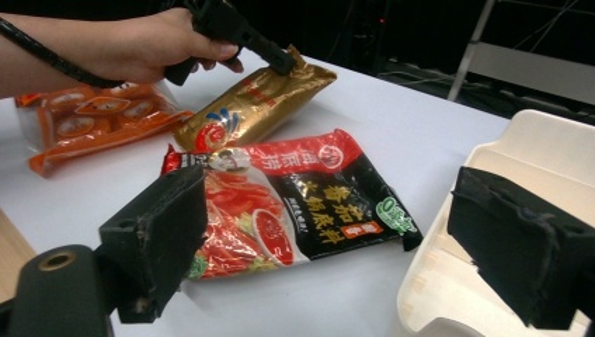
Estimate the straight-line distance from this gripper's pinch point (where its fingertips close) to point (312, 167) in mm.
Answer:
195

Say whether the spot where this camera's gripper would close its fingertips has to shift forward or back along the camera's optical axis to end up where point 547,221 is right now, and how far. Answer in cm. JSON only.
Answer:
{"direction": "back", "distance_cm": 5.1}

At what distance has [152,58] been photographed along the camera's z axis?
31.4 cm

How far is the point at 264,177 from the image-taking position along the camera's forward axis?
11.30 inches

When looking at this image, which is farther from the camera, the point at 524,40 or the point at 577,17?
the point at 524,40

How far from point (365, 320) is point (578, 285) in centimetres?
17.4

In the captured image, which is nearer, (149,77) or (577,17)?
(149,77)

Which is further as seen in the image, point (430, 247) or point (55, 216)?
point (55, 216)

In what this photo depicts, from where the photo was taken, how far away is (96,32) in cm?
29.0

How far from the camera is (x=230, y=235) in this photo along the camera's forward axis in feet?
0.734

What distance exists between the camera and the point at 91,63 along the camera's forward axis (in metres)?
0.299

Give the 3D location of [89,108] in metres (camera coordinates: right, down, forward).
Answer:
(-0.252, -0.072, 0.368)

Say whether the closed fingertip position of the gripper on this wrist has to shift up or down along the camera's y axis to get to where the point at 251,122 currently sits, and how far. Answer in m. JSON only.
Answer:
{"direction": "up", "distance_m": 0.058}

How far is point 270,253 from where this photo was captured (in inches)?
8.67

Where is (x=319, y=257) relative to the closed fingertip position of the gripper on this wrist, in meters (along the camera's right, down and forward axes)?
(0.008, 0.060, 0.113)

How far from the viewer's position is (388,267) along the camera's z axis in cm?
24.5

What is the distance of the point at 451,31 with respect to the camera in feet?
6.363

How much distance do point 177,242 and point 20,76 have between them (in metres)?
0.322

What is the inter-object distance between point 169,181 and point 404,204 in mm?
261

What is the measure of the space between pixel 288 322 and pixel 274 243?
54mm

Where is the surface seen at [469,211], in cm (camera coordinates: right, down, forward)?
(4.8, 1.2, 8.4)

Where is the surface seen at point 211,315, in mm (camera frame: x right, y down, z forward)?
(-60, 102, 211)

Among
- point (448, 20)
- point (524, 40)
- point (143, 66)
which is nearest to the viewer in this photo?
point (143, 66)

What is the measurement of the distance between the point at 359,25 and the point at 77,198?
1.732m

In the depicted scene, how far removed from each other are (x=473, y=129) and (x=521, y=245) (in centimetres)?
39.9

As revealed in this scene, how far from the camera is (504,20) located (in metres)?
1.583

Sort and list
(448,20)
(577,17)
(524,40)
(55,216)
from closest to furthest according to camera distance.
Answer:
(55,216) → (577,17) → (524,40) → (448,20)
